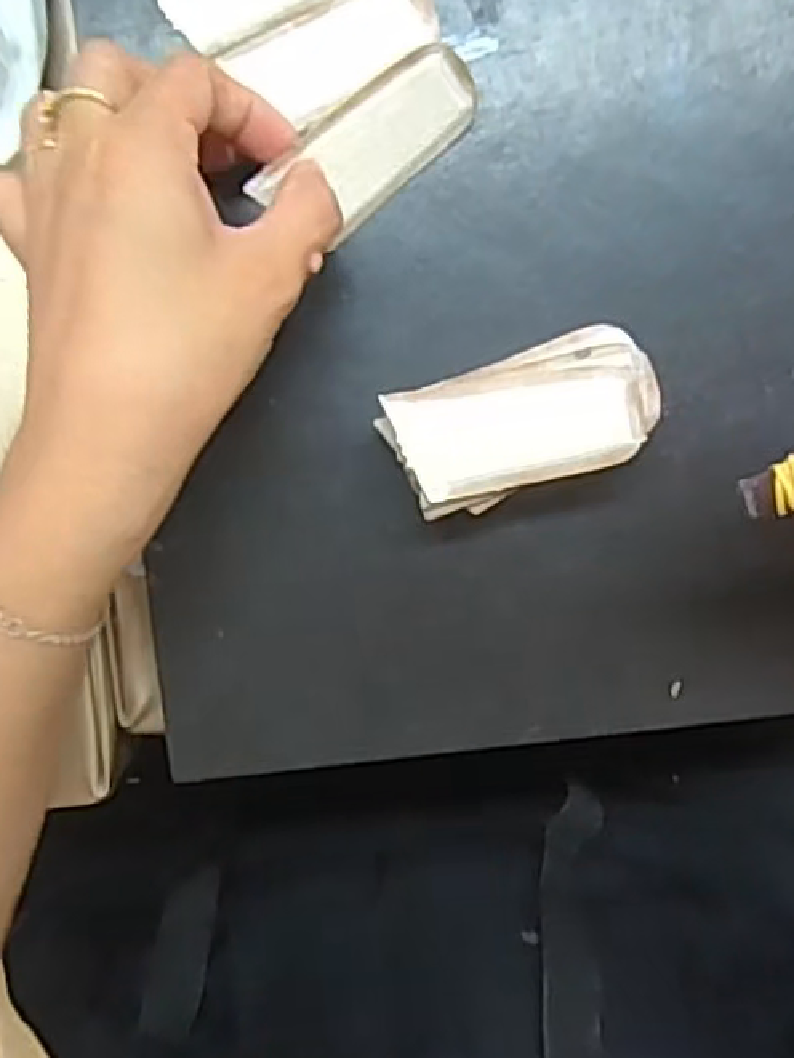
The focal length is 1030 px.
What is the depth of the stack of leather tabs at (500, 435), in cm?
31.5
